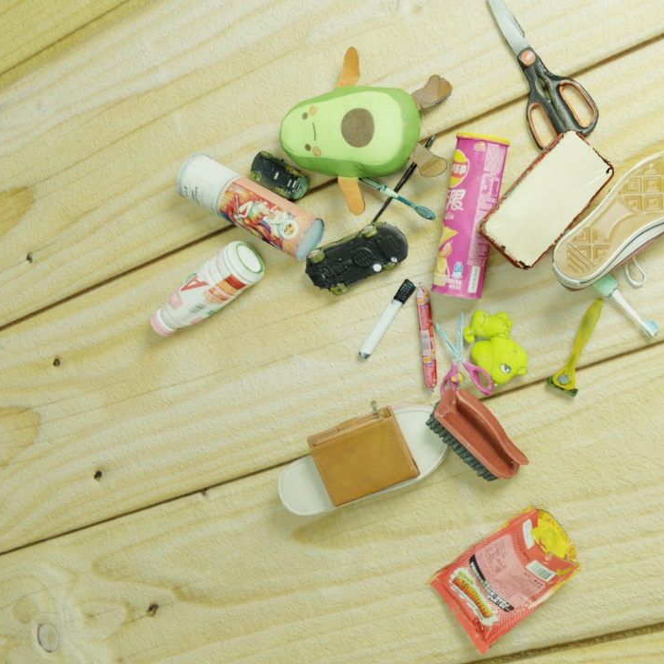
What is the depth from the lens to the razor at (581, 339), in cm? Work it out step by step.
Edge pixels: (598, 298), (569, 395)
Real span across the line of sight ≈ 13.3 cm
Span in pixels = √((598 - 569)² + (395 - 298)²) = 101 px
Focal length ≈ 850 px
Depth = focal length × real span / span in pixels = 850 × 13.3 / 101 = 111.9 cm
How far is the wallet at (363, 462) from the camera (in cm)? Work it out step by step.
Edge pixels: (319, 475), (405, 439)
Real span across the line of sight ≈ 12.7 cm
Span in pixels = √((405 - 319)² + (475 - 439)²) = 93 px
Depth = focal length × real span / span in pixels = 850 × 12.7 / 93 = 116.1 cm
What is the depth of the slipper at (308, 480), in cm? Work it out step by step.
Edge pixels: (282, 505), (432, 431)
Real span across the line of sight ≈ 23.9 cm
Span in pixels = √((432 - 282)² + (505 - 431)²) = 167 px
Depth = focal length × real span / span in pixels = 850 × 23.9 / 167 = 121.6 cm
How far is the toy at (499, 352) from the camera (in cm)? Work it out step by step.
Edge pixels: (477, 310), (508, 381)
Real span across the line of sight ≈ 10.5 cm
Span in pixels = √((508 - 477)² + (381 - 310)²) = 77 px
Depth = focal length × real span / span in pixels = 850 × 10.5 / 77 = 115.9 cm
